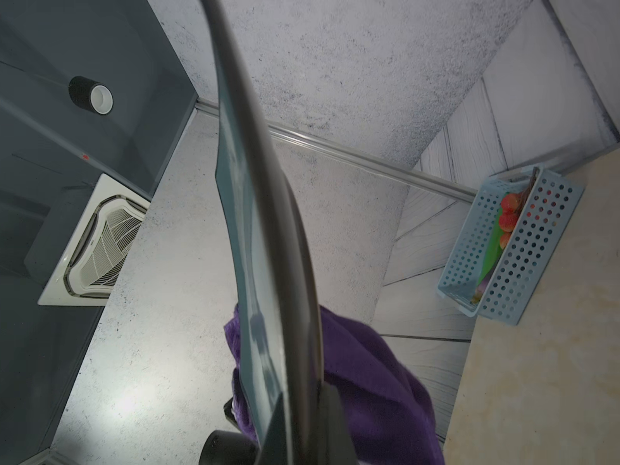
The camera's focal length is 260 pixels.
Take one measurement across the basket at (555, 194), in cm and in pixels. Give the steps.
Physical span ≈ 18.4 cm
Edges: (465, 220), (548, 261)
Span in pixels = √((548 − 465)² + (261 − 220)²) = 93 px
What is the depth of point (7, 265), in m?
1.58
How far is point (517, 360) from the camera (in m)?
0.46
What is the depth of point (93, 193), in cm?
144.7
